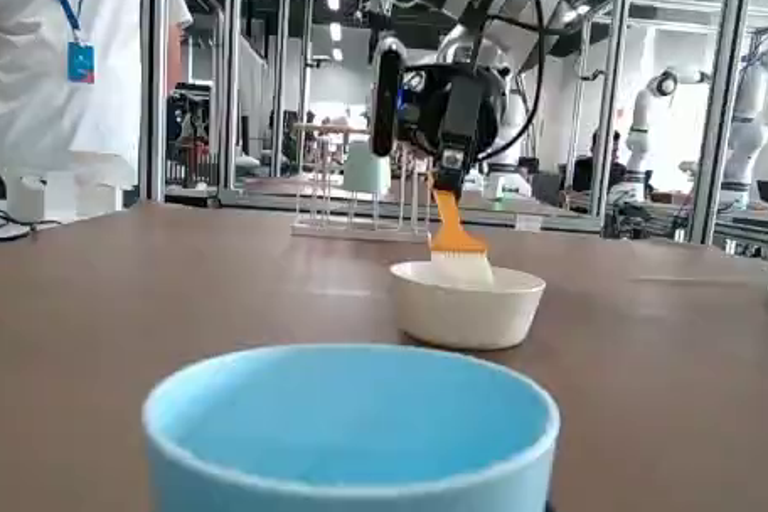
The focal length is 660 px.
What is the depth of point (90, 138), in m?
1.560
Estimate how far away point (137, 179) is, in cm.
131.0
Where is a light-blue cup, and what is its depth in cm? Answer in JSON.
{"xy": [351, 494], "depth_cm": 8.4}
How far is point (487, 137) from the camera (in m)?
0.584
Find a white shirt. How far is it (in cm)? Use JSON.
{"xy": [39, 123], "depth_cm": 151.5}
